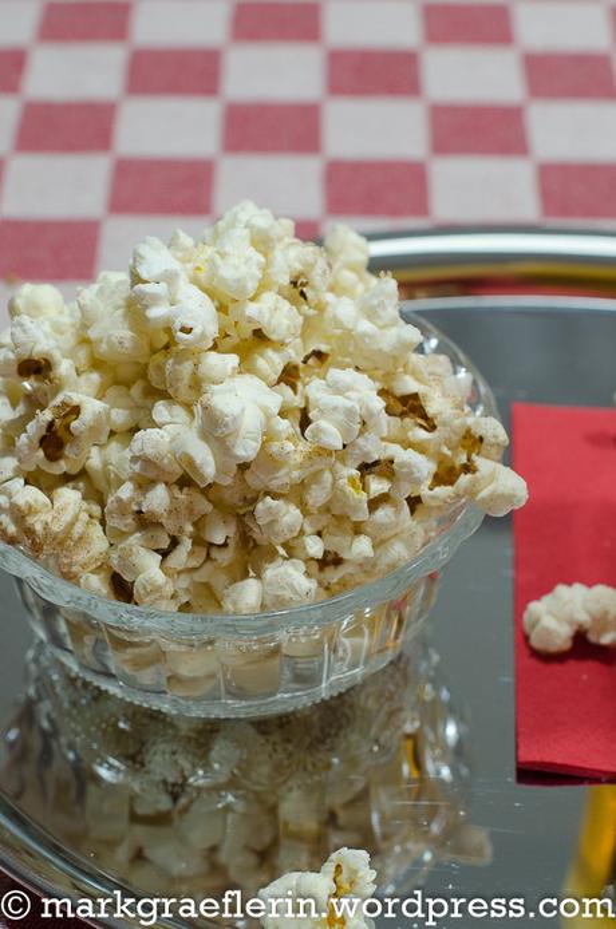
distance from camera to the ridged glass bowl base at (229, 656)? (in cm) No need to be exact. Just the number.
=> 49
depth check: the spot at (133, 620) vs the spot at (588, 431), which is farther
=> spot at (588, 431)
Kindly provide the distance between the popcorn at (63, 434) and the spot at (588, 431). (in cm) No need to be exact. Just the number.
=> 18
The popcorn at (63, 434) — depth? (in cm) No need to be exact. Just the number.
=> 47
